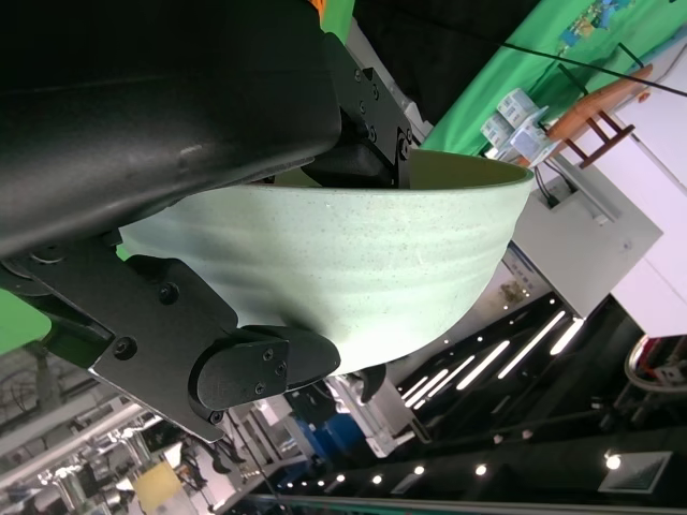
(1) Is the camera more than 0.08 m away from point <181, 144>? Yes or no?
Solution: No.
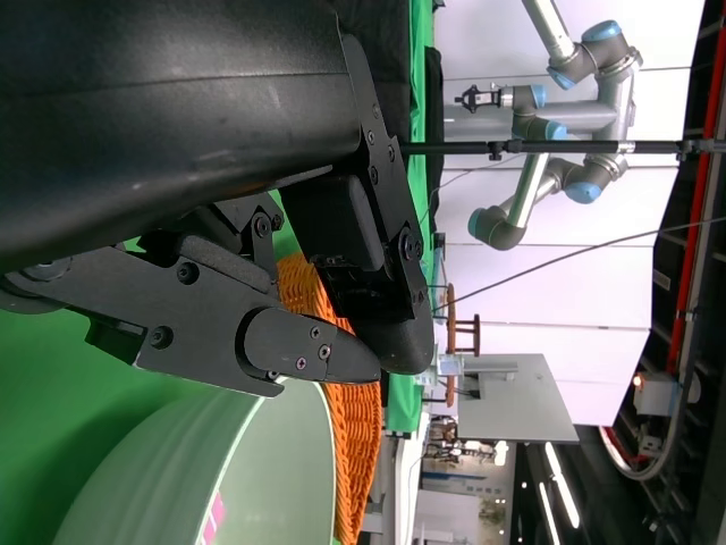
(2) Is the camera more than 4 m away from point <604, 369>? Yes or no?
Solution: No.
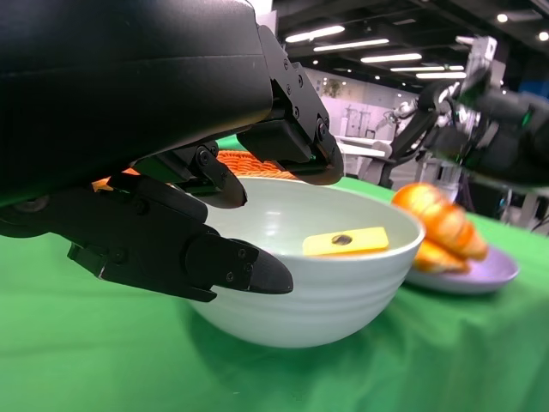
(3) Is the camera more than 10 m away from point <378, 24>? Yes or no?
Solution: No.
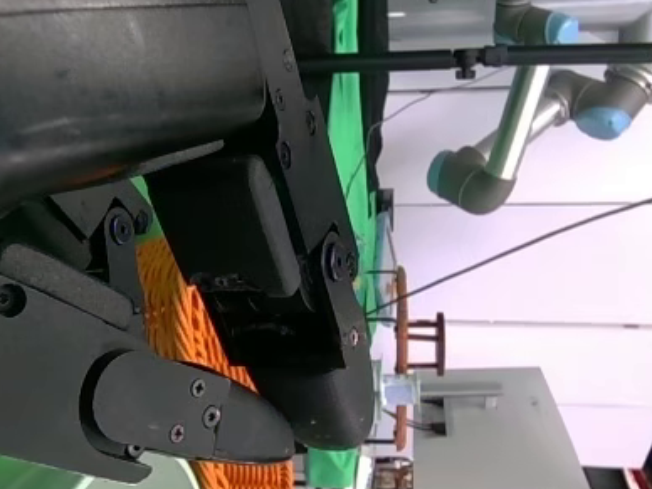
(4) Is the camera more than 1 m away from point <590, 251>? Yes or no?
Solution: Yes.
